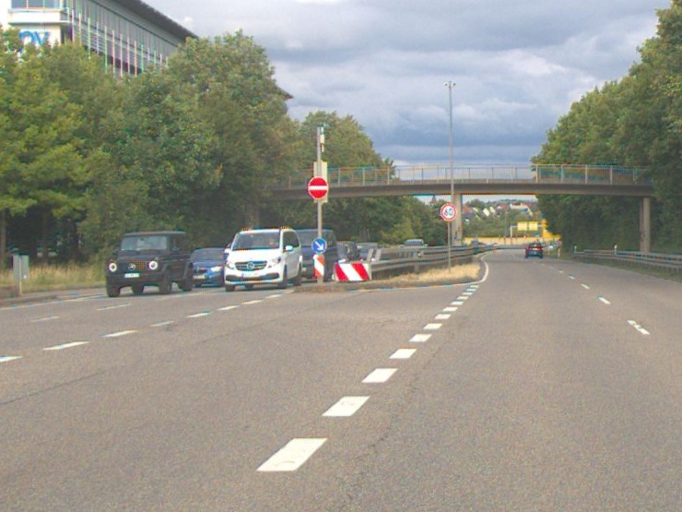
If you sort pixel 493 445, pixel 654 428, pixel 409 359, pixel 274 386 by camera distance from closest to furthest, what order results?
pixel 493 445 → pixel 654 428 → pixel 274 386 → pixel 409 359

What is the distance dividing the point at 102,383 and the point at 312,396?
9.31 ft

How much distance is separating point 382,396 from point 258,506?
5.99 metres

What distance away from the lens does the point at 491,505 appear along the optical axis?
8.55 m

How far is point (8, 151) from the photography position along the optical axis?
257 feet

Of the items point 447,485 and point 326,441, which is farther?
point 326,441

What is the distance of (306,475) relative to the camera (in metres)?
9.78

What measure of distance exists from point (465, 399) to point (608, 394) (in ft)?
5.29

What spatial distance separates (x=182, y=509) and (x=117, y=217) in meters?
71.0

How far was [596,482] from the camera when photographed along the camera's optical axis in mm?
9219

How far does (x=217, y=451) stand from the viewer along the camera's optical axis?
11071mm

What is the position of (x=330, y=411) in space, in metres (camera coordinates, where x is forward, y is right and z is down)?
(13.32, -0.09, 1.31)

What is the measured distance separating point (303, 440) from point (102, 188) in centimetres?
6695

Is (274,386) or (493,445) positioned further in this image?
(274,386)

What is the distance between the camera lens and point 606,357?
19.1m

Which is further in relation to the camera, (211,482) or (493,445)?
(493,445)

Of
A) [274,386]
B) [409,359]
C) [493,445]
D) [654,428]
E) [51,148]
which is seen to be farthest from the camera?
[51,148]

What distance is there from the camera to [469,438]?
11405 mm

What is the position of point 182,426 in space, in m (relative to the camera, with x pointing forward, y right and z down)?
(12.58, -1.28, 1.33)

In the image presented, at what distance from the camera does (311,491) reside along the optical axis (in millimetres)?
9198

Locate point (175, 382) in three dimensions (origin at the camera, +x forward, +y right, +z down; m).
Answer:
(16.38, -1.74, 1.29)

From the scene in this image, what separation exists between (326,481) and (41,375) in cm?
891

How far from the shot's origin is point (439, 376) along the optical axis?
1660 centimetres
